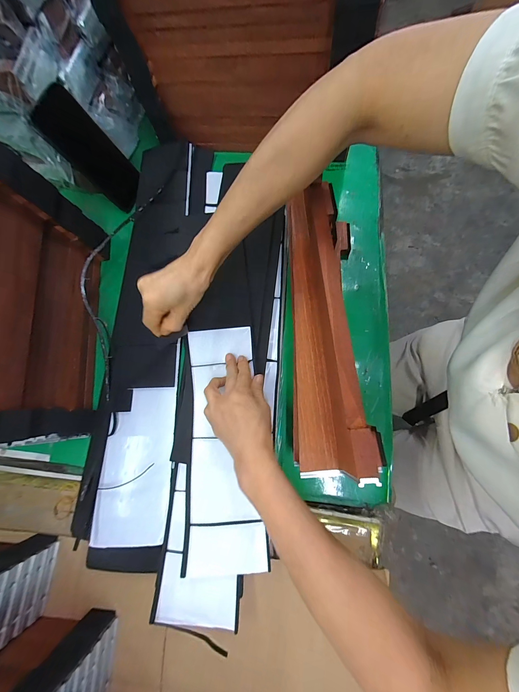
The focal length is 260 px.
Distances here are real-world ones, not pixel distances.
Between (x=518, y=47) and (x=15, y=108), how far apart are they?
564 mm

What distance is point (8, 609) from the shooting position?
0.286 meters

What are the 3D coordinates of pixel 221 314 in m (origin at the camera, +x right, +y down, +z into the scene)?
(-0.058, -0.049, 0.393)

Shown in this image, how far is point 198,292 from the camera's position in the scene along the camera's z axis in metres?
0.293

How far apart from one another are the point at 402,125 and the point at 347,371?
0.183m

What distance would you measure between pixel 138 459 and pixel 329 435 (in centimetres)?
25.6

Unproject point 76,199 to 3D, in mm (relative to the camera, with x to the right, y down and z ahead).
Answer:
(-364, -292, 511)

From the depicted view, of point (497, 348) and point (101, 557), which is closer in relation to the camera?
point (497, 348)

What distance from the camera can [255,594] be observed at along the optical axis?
0.309m

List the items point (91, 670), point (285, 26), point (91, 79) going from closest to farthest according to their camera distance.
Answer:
point (91, 670), point (285, 26), point (91, 79)

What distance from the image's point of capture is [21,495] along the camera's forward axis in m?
0.370

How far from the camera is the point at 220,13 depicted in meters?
0.318

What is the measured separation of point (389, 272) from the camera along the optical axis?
1106mm

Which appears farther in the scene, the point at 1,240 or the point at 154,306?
the point at 1,240

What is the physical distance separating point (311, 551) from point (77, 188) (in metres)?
0.691

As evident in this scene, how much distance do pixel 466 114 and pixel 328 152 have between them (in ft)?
0.319

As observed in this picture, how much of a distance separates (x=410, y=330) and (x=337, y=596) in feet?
3.367

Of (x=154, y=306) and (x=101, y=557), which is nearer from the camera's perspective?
(x=154, y=306)

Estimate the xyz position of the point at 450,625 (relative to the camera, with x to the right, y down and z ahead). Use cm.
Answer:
(57.6, 84.3, 77.4)

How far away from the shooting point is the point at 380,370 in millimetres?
360

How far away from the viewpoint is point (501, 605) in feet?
2.613

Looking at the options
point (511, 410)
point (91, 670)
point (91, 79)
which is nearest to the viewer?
point (511, 410)

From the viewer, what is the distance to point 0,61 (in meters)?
0.327
